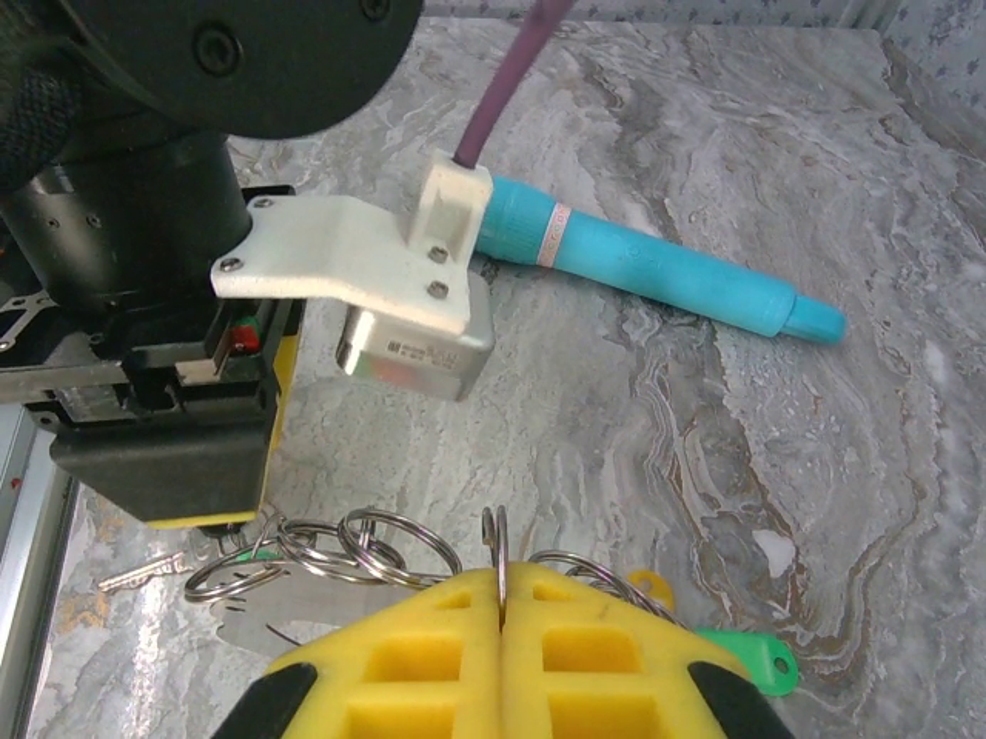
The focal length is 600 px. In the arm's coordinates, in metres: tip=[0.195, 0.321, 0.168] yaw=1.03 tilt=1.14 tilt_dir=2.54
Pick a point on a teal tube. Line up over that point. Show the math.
Teal tube: pixel (647, 262)
Spot straight below the gripper: below the image
Gap right in the image ~ 0.099 m
Gap up in the image ~ 0.222 m
Image right, in the arm's axes = (cos(yaw), sin(yaw)) = (cos(1.03), sin(1.03)) = (0.515, 0.857)
Image up, in the arm's axes = (-sin(yaw), cos(yaw)) = (-0.857, 0.515)
Move = gap right * image right + gap up * image up = 0.099 * (0.515, 0.857) + 0.222 * (-0.857, 0.515) = (-0.139, 0.199) m
New position = tip + move = (0.195, 0.321) + (-0.139, 0.199) = (0.056, 0.520) m
Length of the move = sqrt((-0.139)**2 + 0.199**2) = 0.243 m
Lined up already (within 0.02 m)? 0.243 >= 0.02, so no
